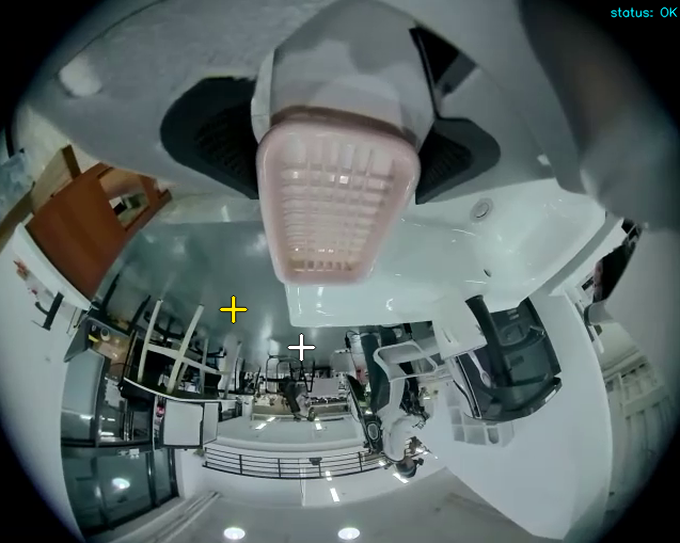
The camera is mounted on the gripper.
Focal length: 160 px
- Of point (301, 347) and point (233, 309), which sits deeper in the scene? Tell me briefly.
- Comparing point (233, 309) and point (301, 347), the more distant object is point (301, 347).
